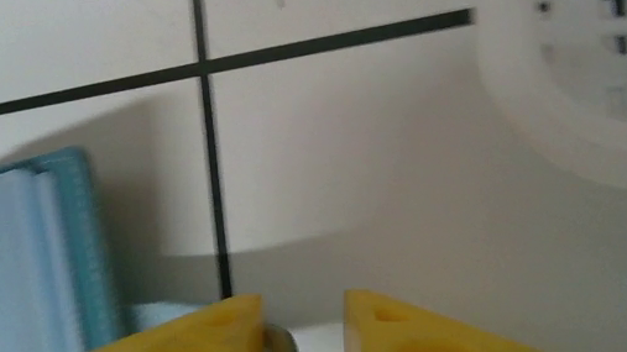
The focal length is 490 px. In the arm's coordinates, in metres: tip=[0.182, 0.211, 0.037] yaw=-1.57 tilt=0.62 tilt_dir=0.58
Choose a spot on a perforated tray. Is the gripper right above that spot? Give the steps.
Perforated tray: pixel (590, 61)
Going straight down, the gripper lands at: (345, 283)
Gap right in the picture ~ 0.054 m
Gap up in the picture ~ 0.050 m
Picture right, in the arm's axes = (cos(yaw), sin(yaw)) = (cos(-1.57), sin(-1.57)) = (0.001, -1.000)
Picture up, in the arm's axes = (-sin(yaw), cos(yaw)) = (1.000, 0.001)
Move = gap right * picture right + gap up * picture up = 0.054 * (0.001, -1.000) + 0.050 * (1.000, 0.001) = (0.050, -0.054) m
Goal = tip + move = (0.182, 0.211) + (0.050, -0.054) = (0.232, 0.157) m
Length of the move = sqrt(0.050**2 + (-0.054)**2) = 0.074 m
Lined up (within 0.02 m)? 0.074 >= 0.02, so no
